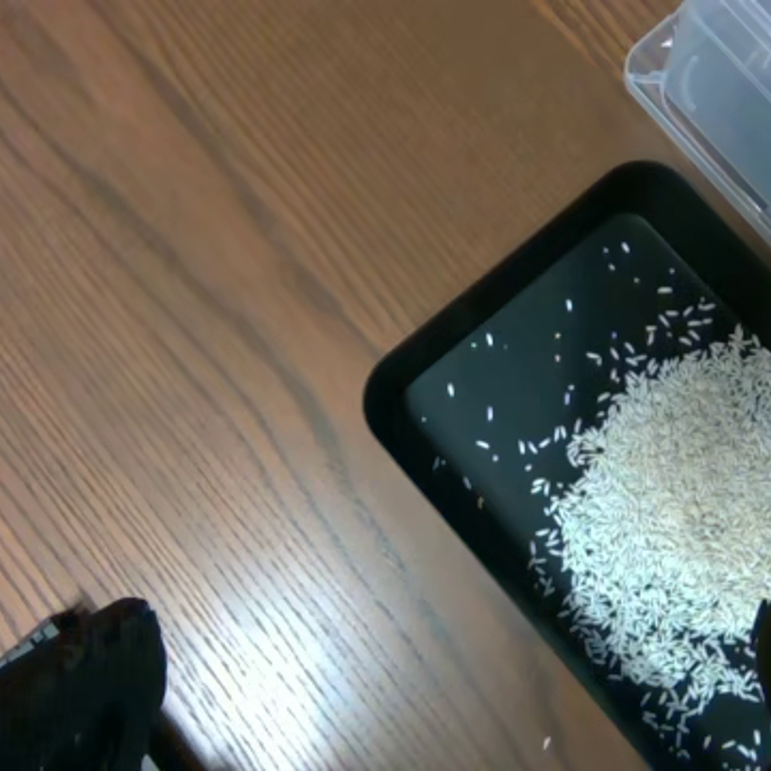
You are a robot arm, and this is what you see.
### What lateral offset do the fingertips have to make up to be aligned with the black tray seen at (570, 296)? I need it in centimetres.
Right by 5.8 cm.

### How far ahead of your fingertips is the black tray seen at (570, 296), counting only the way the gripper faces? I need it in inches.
10.6 in.

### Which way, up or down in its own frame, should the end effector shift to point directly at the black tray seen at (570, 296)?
Down.

